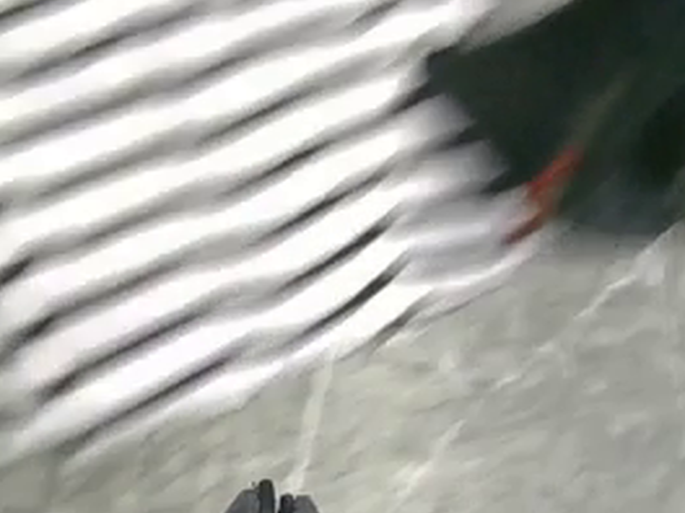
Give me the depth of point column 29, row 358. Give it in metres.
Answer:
0.341 m
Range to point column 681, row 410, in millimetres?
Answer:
583 mm
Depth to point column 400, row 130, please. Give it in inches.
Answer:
17.9 in
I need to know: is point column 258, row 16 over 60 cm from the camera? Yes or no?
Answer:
no
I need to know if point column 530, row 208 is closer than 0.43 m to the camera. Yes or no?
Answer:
yes
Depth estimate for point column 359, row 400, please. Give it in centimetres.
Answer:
43.1 cm
